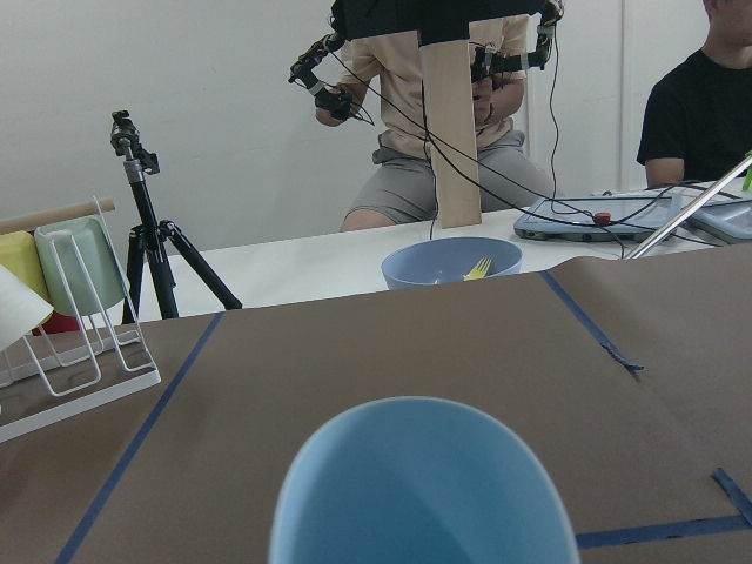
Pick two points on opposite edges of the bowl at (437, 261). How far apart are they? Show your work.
True span ≈ 19.7 cm
Edges: (381, 269), (520, 251)
Apparent span = √((520 - 381)² + (269 - 251)²) = 140 px
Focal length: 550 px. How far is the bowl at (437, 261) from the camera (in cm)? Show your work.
Distance from the camera = focal length · true span / apparent span = 550 · 19.7 / 140 = 77.4 cm
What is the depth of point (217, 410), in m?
0.470
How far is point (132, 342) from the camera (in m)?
0.614
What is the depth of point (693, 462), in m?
0.339
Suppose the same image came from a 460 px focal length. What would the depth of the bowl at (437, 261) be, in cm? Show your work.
Distance from the camera = focal length · true span / apparent span = 460 · 19.7 / 140 = 64.7 cm
